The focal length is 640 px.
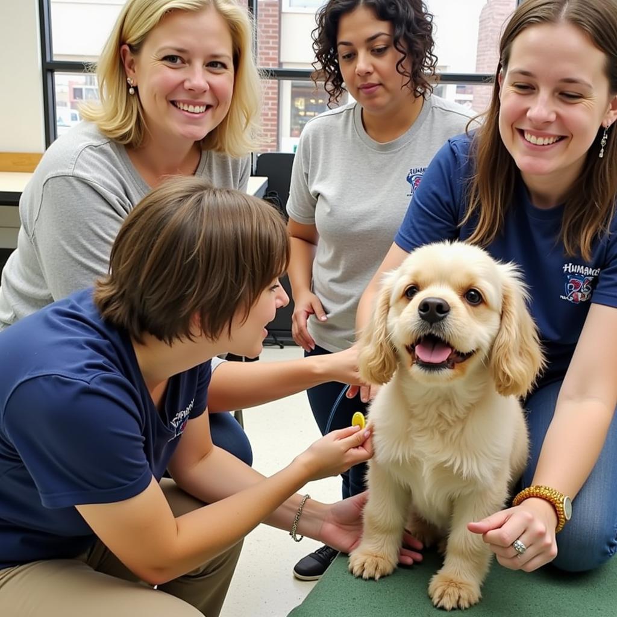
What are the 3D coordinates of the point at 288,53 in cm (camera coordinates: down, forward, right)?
(-160, 401, -13)

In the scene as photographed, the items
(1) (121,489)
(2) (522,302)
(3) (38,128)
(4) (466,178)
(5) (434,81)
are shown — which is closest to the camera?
(1) (121,489)

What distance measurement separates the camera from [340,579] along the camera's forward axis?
117 centimetres

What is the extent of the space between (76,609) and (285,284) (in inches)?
110

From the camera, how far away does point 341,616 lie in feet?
3.54

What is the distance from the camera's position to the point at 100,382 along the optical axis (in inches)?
36.4

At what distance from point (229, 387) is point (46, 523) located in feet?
1.84

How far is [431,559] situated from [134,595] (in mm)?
562

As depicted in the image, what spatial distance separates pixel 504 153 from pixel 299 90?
2.99 meters

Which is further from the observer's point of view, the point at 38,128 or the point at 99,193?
the point at 38,128

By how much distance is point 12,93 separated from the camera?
12.6 ft

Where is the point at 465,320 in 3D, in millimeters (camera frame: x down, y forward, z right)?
(20, 1036, 254)

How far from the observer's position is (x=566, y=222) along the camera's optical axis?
1270 millimetres

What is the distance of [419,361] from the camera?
3.51 ft

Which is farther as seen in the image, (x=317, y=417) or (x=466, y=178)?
(x=317, y=417)

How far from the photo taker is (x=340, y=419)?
1815 mm

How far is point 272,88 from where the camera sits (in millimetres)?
4055

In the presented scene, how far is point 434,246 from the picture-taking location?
1.11m

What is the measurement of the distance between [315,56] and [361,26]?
0.24 meters

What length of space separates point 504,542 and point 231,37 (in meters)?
1.31

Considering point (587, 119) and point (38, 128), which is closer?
point (587, 119)

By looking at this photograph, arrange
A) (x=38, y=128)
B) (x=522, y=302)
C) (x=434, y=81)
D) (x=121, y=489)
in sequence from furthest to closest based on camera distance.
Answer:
(x=38, y=128) > (x=434, y=81) > (x=522, y=302) > (x=121, y=489)

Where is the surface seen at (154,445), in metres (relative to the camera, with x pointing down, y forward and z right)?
(0.24, 1.13, -0.27)
